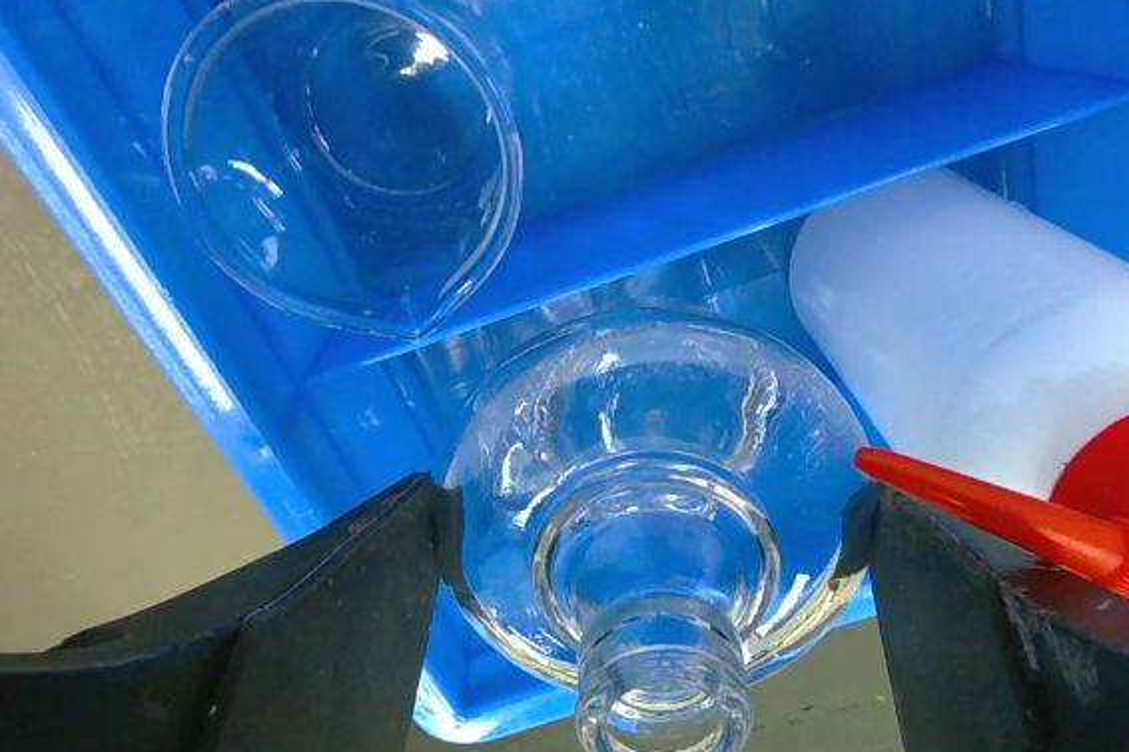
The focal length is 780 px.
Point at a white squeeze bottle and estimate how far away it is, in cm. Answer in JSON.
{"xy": [990, 340], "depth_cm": 13.7}
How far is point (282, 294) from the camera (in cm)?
13.9
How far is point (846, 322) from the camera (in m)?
0.190
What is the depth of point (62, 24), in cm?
11.8
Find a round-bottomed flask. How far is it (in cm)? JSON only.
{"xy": [653, 471], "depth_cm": 11.8}
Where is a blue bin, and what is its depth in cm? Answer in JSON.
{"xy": [729, 72], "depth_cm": 19.6}
